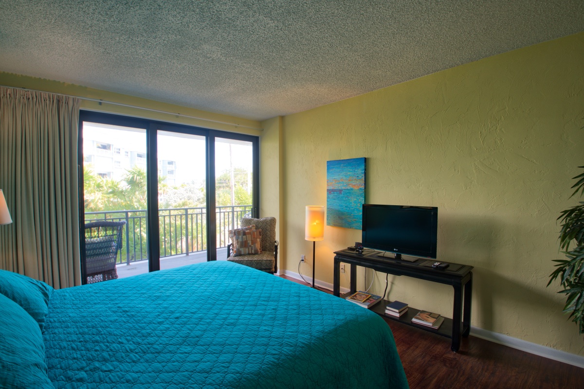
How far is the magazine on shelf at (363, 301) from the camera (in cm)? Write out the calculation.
Edges: (345, 298), (382, 298)
Physical size: about 38.9 cm
Apparent size = 382 - 345 = 37 px
Focal length: about 280 px
Depth = focal length * physical size / apparent size = 280 * 38.9 / 37 = 294.4 cm
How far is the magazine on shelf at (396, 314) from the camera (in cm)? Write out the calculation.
Edges: (384, 312), (407, 310)
Physical size: about 22.5 cm
Apparent size = sqrt((407 - 384)^2 + (312 - 310)^2) = 23 px
Depth = focal length * physical size / apparent size = 280 * 22.5 / 23 = 273.9 cm
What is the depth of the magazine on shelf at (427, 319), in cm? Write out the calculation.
Edges: (411, 321), (440, 315)
Physical size: about 27.4 cm
Apparent size = sqrt((440 - 411)^2 + (321 - 315)^2) = 30 px
Depth = focal length * physical size / apparent size = 280 * 27.4 / 30 = 255.7 cm
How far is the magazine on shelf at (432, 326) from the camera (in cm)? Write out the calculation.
Edges: (422, 326), (444, 317)
Physical size: about 21.1 cm
Apparent size = sqrt((444 - 422)^2 + (326 - 317)^2) = 24 px
Depth = focal length * physical size / apparent size = 280 * 21.1 / 24 = 246.2 cm
